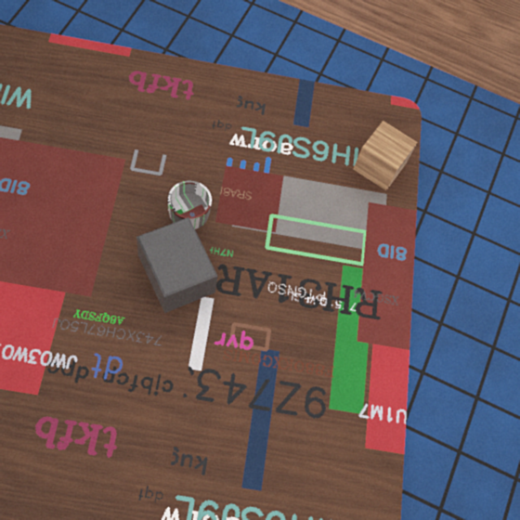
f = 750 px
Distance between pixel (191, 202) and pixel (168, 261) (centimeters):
7.1 centimeters
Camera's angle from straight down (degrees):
26 deg
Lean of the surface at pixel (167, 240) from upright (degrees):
90 deg
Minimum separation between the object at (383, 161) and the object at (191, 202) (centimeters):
12.5 centimeters
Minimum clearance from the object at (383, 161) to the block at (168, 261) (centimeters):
15.0 centimeters
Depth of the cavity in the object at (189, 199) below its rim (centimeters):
1.5 centimeters
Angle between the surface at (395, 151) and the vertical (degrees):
90 deg
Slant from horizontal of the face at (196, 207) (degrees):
0 deg
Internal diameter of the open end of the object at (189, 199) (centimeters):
3.0 centimeters
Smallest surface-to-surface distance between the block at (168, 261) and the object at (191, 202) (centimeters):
0.5 centimeters
